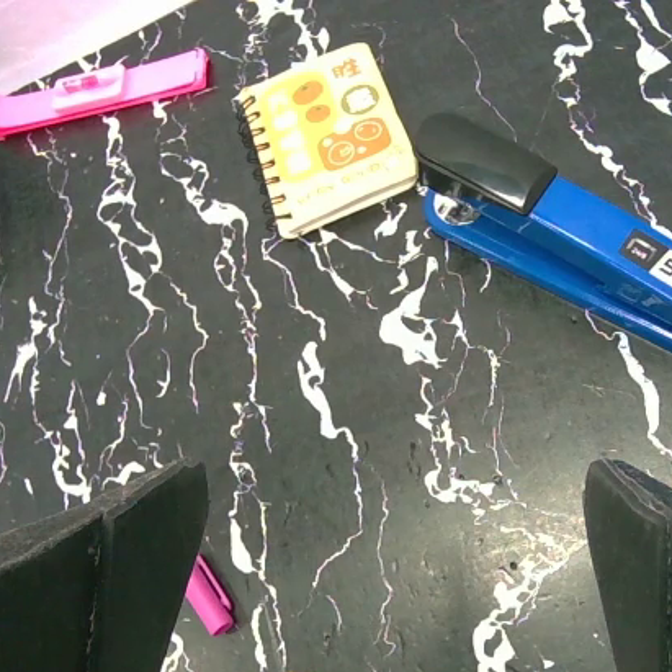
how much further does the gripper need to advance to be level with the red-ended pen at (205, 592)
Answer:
about 3.6 centimetres
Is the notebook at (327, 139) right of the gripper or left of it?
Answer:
left
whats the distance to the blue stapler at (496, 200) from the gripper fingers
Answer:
about 15.5 centimetres
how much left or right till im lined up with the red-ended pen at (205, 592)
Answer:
left: 9.2 centimetres
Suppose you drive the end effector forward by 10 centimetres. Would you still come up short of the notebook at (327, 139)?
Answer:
yes
